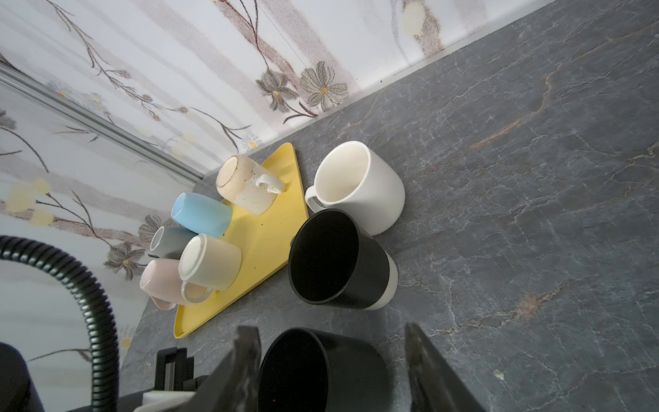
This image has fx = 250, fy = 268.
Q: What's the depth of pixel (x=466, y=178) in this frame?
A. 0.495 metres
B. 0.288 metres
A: B.
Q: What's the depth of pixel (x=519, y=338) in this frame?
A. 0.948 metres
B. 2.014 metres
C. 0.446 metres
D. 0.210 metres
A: D.
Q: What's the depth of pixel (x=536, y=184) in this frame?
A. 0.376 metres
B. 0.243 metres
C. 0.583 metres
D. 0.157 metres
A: B.
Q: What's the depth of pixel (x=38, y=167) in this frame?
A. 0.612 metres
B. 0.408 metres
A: A.
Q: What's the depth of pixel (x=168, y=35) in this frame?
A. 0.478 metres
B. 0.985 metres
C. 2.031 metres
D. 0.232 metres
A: A.
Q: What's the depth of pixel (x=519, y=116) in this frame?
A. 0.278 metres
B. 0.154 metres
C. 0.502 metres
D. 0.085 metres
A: A.
